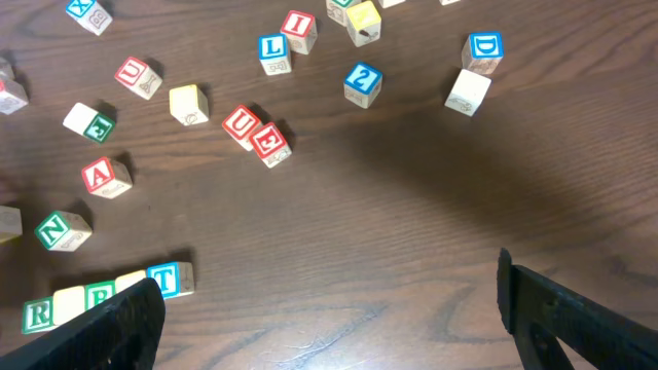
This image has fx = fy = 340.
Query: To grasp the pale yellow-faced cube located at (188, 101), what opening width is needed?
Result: Roughly 3.9 centimeters
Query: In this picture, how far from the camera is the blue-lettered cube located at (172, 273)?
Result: Roughly 30.5 centimeters
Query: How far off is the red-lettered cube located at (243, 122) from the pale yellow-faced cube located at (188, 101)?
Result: Roughly 6.7 centimeters
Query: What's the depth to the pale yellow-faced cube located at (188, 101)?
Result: Roughly 35.1 centimeters
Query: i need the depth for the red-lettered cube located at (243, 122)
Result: Roughly 33.8 centimeters
